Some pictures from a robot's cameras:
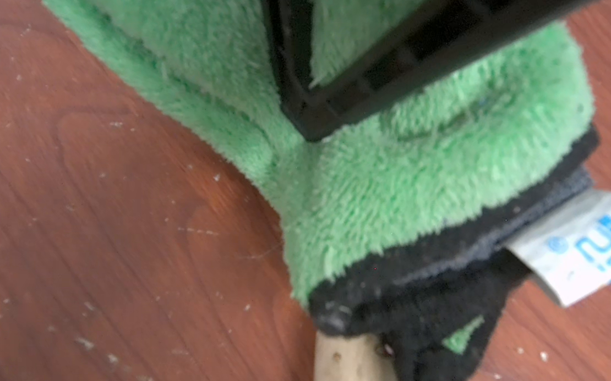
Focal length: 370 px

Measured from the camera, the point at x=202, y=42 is 8.5 cm away.
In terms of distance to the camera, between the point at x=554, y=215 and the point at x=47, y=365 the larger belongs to the point at x=47, y=365.
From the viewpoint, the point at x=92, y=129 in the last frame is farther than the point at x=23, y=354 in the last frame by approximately 2.8 cm.
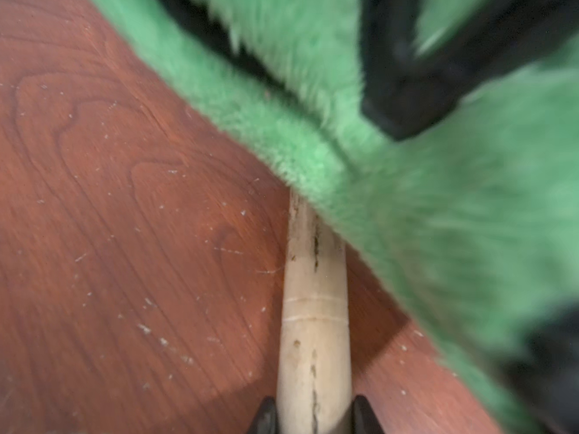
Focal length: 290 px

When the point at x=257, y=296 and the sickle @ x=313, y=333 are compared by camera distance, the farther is the point at x=257, y=296.
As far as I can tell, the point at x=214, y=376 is 10.1 cm from the camera.
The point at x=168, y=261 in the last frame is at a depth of 12.1 cm.
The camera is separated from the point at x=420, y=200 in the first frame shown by 6.6 cm.
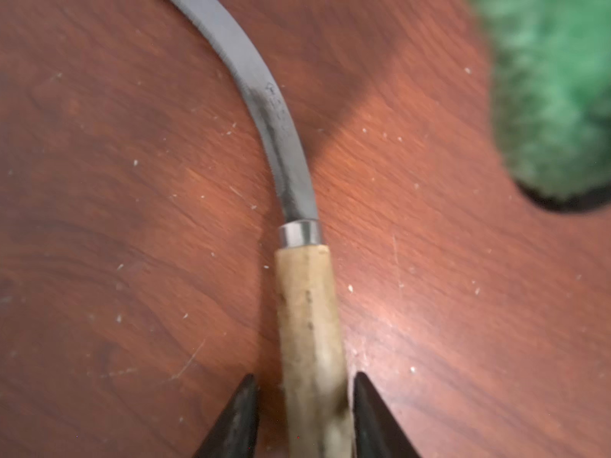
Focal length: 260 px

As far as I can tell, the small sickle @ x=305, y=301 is 8.5 cm from the camera.
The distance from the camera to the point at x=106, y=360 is 9.3 cm.
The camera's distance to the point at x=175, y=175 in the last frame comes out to 10.5 cm.
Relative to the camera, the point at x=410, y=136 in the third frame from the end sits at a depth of 7.1 cm.
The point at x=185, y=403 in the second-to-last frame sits 9.7 cm from the camera.
